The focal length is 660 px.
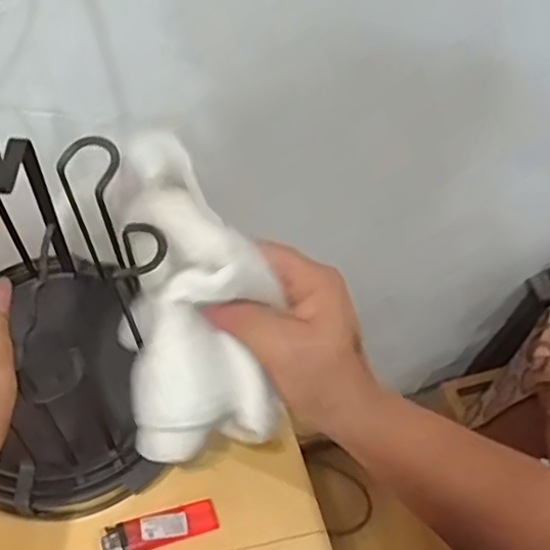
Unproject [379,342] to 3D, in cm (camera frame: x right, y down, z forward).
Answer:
(13.7, 9.8, 93.0)

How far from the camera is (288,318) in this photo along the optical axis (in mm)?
364

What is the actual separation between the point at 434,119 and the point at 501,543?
1.447ft

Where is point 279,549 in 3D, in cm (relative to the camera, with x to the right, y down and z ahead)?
(0.3, 18.3, 42.3)

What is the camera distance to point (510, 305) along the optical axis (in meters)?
1.053

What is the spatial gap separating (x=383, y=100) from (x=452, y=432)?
17.20 inches

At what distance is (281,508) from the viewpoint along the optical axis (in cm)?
43.7

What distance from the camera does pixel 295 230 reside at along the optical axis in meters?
0.825

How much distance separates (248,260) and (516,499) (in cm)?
19.9

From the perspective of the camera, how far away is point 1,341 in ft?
0.940

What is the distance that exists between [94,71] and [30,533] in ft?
1.089

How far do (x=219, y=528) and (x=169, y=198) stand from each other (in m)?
0.223

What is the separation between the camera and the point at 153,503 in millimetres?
427

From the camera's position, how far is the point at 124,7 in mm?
464

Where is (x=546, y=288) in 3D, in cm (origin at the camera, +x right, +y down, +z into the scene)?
(35.4, 2.7, 95.8)

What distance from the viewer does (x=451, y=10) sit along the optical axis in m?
0.808

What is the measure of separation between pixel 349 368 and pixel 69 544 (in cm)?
21.6

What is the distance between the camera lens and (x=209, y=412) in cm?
35.5
